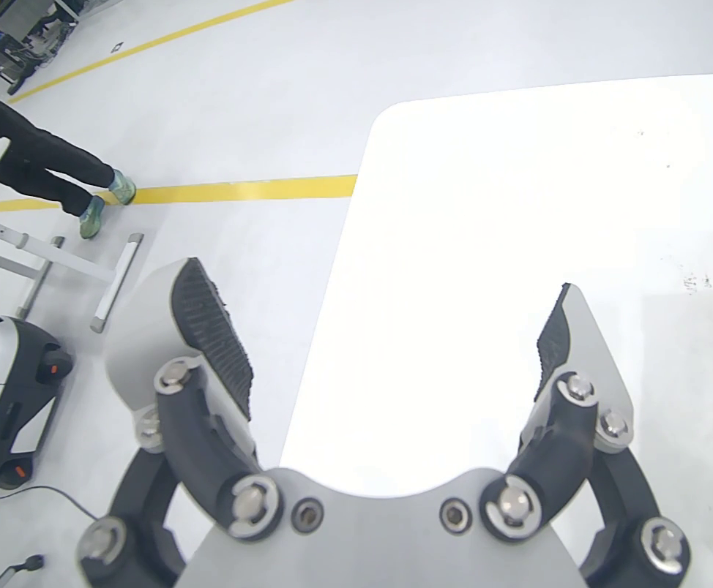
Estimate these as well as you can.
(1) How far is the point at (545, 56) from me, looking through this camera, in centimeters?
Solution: 113.5 cm
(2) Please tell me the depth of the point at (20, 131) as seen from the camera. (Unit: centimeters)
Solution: 138.0 cm
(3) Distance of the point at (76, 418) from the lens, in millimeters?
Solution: 1439 mm
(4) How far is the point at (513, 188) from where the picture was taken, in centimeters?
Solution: 40.9 cm
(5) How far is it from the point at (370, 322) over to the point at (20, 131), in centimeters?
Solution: 181.9 cm
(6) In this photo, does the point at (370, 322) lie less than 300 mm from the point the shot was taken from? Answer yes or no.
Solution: no
